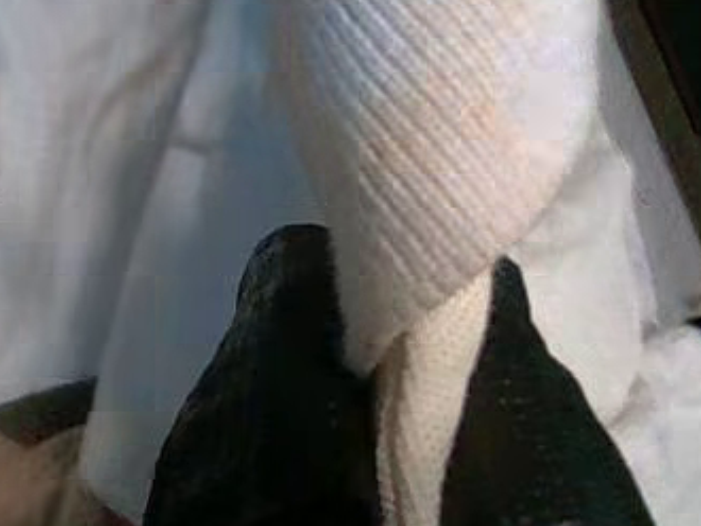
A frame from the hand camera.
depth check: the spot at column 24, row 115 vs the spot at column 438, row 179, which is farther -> spot at column 24, row 115
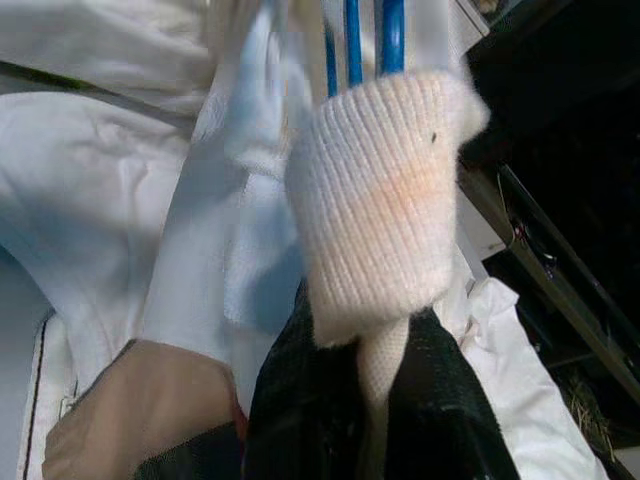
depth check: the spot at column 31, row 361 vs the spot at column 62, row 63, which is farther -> spot at column 62, row 63
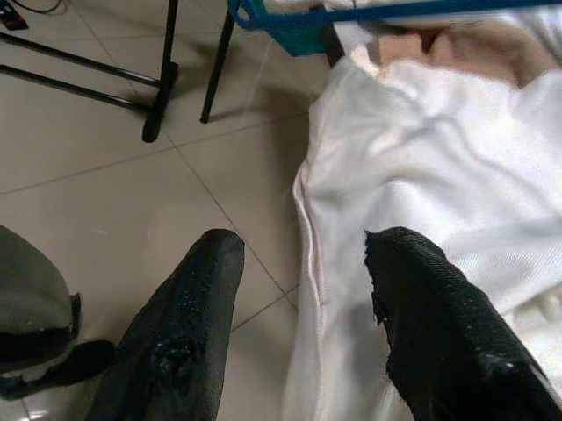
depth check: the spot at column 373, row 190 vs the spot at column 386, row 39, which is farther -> spot at column 386, row 39
